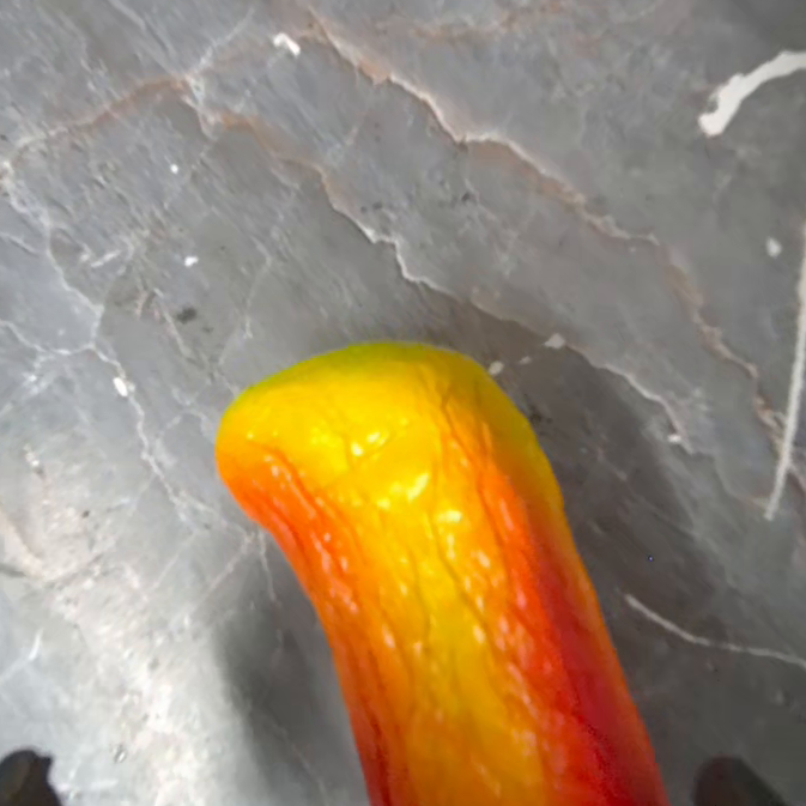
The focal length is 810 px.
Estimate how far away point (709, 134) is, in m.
0.122
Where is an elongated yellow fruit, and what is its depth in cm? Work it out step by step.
Location: (381, 459)
Edges: (354, 733), (604, 626)
Apparent size = √((604 − 354)² + (733 − 626)²) = 272 px
True size ≈ 3.2 cm
Distance from the camera = focal length × true size ÷ apparent size = 810 × 3.2 ÷ 272 = 9.5 cm
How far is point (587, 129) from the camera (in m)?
0.125
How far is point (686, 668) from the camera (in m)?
0.118
